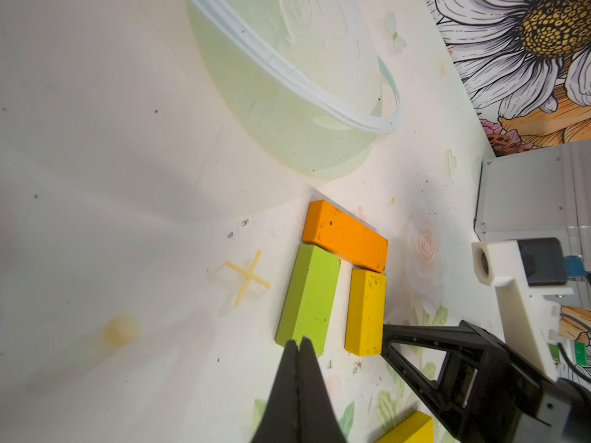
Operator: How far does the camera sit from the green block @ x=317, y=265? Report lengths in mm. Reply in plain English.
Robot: The distance between the lens and the green block @ x=317, y=265 is 164 millimeters.
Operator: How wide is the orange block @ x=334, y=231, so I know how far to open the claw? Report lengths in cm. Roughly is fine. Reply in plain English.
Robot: In reality, the orange block @ x=334, y=231 is 3 centimeters wide.
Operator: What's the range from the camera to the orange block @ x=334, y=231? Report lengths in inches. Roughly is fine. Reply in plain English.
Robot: The orange block @ x=334, y=231 lies at roughly 7 inches from the camera.
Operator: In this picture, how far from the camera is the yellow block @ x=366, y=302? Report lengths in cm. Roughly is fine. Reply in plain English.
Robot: The estimated depth of the yellow block @ x=366, y=302 from the camera is 19 centimeters.
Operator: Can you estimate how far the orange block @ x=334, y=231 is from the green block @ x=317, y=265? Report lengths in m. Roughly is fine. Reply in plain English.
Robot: The segment joining the green block @ x=317, y=265 and the orange block @ x=334, y=231 has a length of 0.03 meters.
